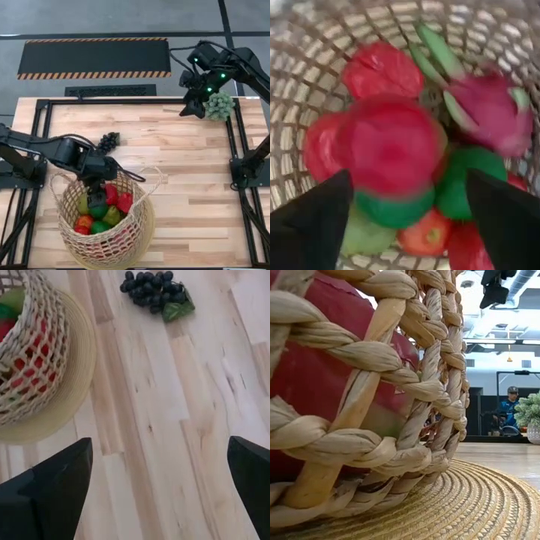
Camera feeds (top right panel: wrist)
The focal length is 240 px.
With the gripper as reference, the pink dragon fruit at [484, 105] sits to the right.
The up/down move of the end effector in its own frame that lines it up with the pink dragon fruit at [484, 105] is 0.1 inches up.
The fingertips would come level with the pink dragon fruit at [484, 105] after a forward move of 5.6 inches.
